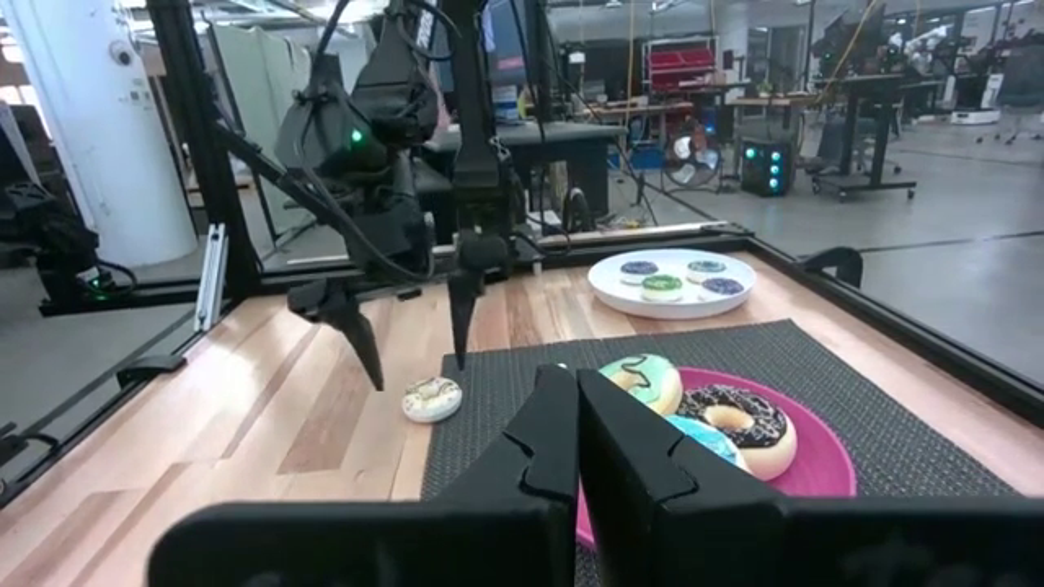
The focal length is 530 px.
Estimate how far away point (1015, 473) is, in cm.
32.3
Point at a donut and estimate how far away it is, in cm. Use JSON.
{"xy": [433, 400], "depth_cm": 42.6}
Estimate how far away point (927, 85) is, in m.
3.630
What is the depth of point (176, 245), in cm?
294.7
